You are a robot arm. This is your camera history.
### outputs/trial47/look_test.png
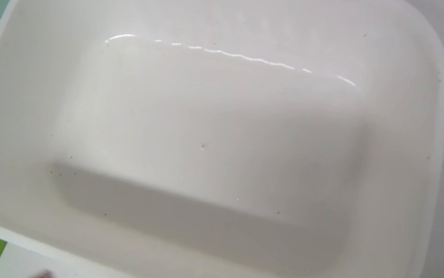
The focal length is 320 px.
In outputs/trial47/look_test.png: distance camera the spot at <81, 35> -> It's about 243 mm away.
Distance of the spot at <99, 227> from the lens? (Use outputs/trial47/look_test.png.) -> Around 213 mm.
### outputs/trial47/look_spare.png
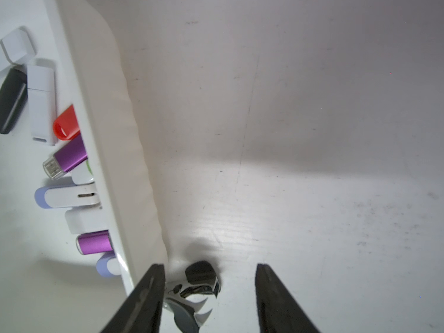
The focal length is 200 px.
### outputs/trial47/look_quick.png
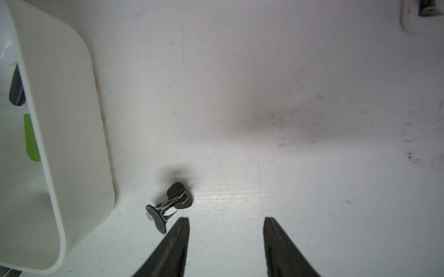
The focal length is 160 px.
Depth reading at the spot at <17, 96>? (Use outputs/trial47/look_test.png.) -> Estimated at 209 mm.
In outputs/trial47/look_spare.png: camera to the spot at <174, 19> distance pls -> Somewhere near 127 mm.
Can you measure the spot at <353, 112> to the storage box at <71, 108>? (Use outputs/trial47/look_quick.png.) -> About 252 mm apart.
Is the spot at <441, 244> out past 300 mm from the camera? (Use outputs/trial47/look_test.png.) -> no
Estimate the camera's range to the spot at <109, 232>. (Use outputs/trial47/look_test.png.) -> The depth is 211 mm.
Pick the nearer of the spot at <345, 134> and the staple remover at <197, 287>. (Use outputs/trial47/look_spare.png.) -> It's the spot at <345, 134>.
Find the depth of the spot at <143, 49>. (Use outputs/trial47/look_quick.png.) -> It's 157 mm away.
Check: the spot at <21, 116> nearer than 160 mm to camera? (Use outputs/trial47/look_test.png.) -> no
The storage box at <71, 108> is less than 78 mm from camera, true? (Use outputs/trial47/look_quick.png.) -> no
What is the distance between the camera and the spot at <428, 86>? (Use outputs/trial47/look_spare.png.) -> 128 mm.
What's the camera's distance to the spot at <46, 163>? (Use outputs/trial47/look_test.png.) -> Approximately 229 mm.
